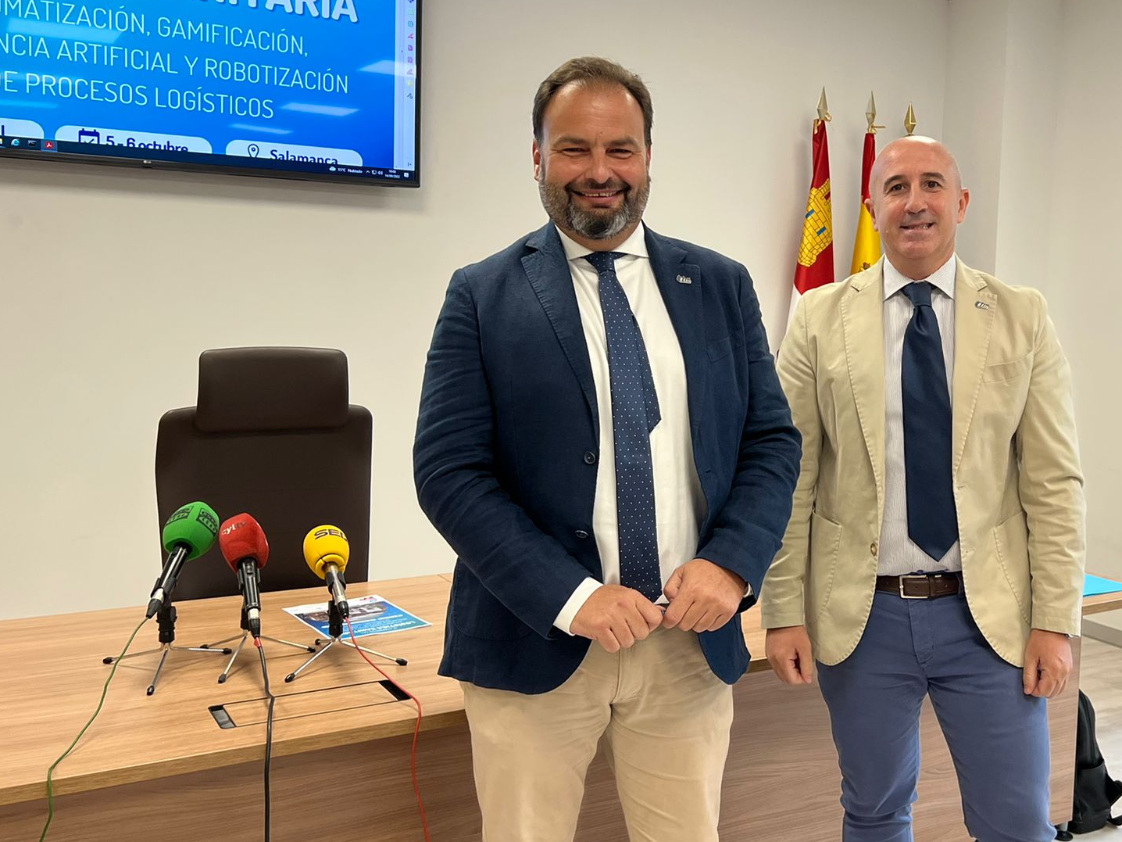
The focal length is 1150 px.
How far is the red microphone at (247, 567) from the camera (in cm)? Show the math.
Edges: (228, 518), (261, 639)
Real span parallel to the image plane ≈ 22.2 cm
Span in the image = √((261 - 228)² + (639 - 518)²) = 125 px
Depth = focal length · real span / span in the image = 1150 · 22.2 / 125 = 204.2 cm
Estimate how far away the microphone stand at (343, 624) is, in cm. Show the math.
Edges: (297, 666), (405, 666)
Real span parallel to the image plane ≈ 19.8 cm
Span in the image = 405 - 297 = 108 px
Depth = focal length · real span / span in the image = 1150 · 19.8 / 108 = 210.8 cm
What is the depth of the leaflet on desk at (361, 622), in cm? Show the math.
Edges: (285, 610), (429, 625)
Real span parallel to the image plane ≈ 29.9 cm
Span in the image = √((429 - 285)² + (625 - 610)²) = 145 px
Depth = focal length · real span / span in the image = 1150 · 29.9 / 145 = 237.1 cm
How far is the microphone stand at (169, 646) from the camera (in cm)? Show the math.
Edges: (104, 663), (174, 603)
Real span parallel to the image plane ≈ 15.9 cm
Span in the image = √((174 - 104)² + (663 - 603)²) = 92 px
Depth = focal length · real span / span in the image = 1150 · 15.9 / 92 = 198.8 cm
